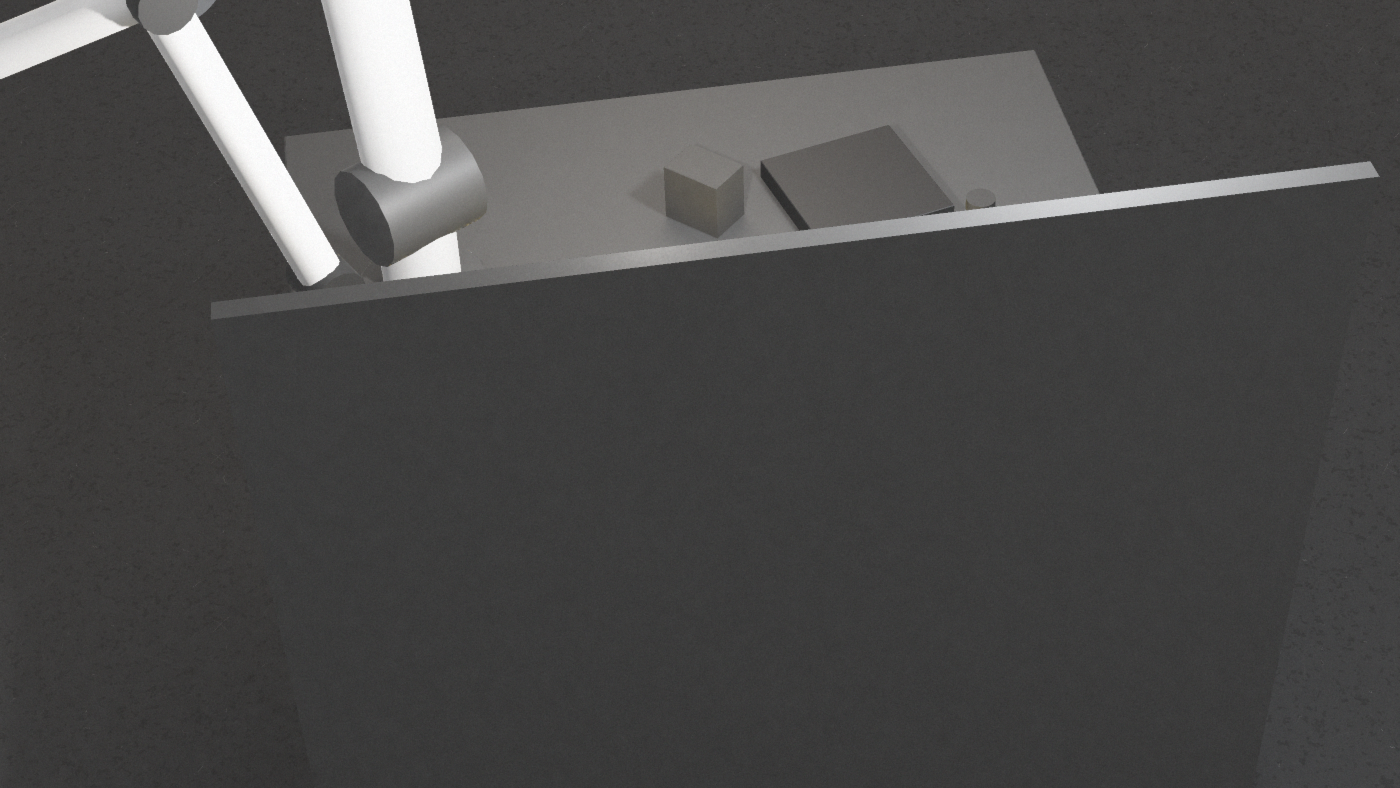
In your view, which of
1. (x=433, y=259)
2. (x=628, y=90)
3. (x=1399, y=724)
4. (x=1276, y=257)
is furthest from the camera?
(x=628, y=90)

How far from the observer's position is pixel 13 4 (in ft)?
13.598

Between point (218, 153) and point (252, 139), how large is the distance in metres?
1.681

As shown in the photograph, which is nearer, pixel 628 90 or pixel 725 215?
pixel 725 215

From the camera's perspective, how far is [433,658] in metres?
2.091

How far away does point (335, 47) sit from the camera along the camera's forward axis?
7.609 ft

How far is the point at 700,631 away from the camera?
2.122 m

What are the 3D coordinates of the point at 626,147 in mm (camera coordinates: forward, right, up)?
(2739, -84, 282)

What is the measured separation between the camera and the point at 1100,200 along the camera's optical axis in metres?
1.873

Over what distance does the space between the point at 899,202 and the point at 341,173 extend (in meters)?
0.613

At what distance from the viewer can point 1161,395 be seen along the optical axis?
2012mm

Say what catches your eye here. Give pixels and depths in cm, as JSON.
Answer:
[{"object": "box", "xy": [853, 182], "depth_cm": 264.0}]

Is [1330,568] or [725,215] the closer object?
[725,215]

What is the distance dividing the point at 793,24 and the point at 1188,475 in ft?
6.846

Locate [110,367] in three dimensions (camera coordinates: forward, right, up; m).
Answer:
(3.449, -0.848, 0.038)

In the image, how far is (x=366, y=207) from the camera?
2.398 m

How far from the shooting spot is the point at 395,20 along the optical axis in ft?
7.535

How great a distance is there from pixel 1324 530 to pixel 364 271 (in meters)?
1.360
